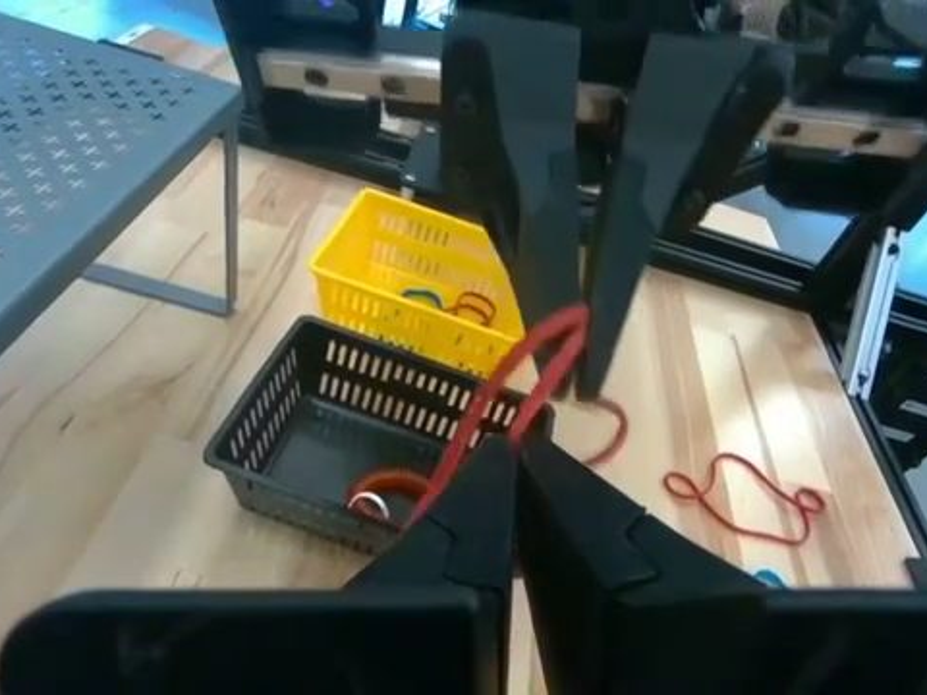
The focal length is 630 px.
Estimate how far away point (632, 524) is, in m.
0.07
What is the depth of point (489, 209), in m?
0.16
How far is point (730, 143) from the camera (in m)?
0.14
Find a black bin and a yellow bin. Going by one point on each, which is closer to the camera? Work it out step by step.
Black bin: at (348, 408), depth ≈ 38.3 cm
Yellow bin: at (400, 250), depth ≈ 48.7 cm
Comparison: 38.3 < 48.7
Answer: black bin
